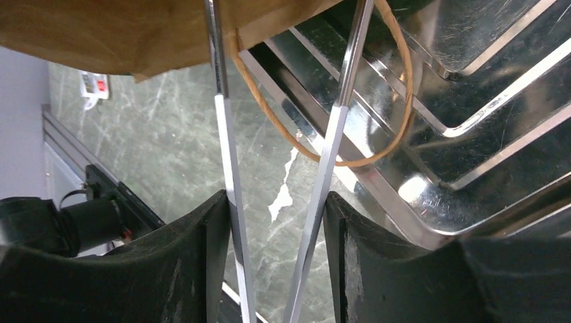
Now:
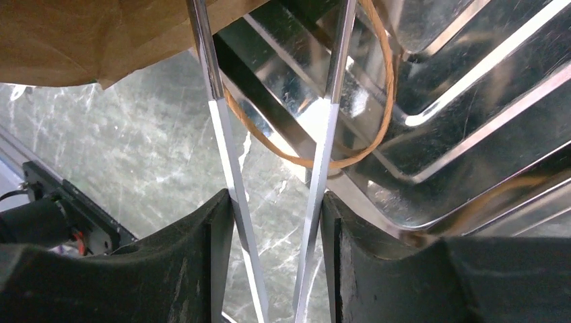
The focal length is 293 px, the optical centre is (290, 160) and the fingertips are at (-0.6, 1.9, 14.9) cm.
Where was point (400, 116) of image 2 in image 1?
[440, 128]
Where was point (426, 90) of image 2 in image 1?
[465, 105]
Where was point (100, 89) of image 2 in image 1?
[163, 101]
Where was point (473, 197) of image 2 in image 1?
[510, 204]
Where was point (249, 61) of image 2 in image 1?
[297, 72]
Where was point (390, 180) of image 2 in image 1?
[430, 186]
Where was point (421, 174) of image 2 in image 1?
[459, 182]
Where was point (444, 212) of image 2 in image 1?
[481, 218]
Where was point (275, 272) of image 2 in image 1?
[312, 275]
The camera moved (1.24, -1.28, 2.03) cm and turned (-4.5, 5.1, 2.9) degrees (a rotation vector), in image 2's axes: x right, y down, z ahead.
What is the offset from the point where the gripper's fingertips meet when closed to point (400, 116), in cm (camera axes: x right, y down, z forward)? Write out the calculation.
Same point in image 1: (440, 128)
Lens distortion: small
Corrected for the turn = (440, 128) rotated by (4.5, -5.1, -2.9) degrees = (408, 99)
Shift in y = 99 - 116 = -17 px
Pixels from centre = 99 - 160 = -61 px
Depth = (focal length · move down - pixels from centre · move ahead) / shift = (293 · (-1.28) - (-61) · 2.03) / (-17) = (-375.04 - (-123.83)) / (-17) = -251.21 / (-17) = 14.8 cm
Right of the camera = (x - centre x) · depth / focal length = (400 - 290) · 14.8 / 293 = 5.6 cm
Down from the camera = (y - centre y) · depth / focal length = (116 - 160) · 14.8 / 293 = -2.2 cm
Offset = (right, down, depth) - fingertips = (5.6, -2.2, 14.8) - (-0.6, 1.9, 14.9) = (6.2, -4.1, -0.1) cm
Between the fingers? no
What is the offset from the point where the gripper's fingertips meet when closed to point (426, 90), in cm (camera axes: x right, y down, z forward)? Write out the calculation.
Same point in image 1: (465, 105)
Lens distortion: small
Corrected for the turn = (465, 105) rotated by (4.5, -5.1, -2.9) degrees = (431, 76)
Shift in y = 76 - 90 = -14 px
Pixels from centre = 76 - 160 = -84 px
Depth = (focal length · move down - pixels from centre · move ahead) / shift = (293 · (-1.28) - (-84) · 2.03) / (-14) = (-375.04 - (-170.52)) / (-14) = -204.52 / (-14) = 14.6 cm
Right of the camera = (x - centre x) · depth / focal length = (426 - 290) · 14.6 / 293 = 6.8 cm
Down from the camera = (y - centre y) · depth / focal length = (90 - 160) · 14.6 / 293 = -3.5 cm
Offset = (right, down, depth) - fingertips = (6.8, -3.5, 14.6) - (-0.6, 1.9, 14.9) = (7.4, -5.4, -0.3) cm
Between the fingers? no
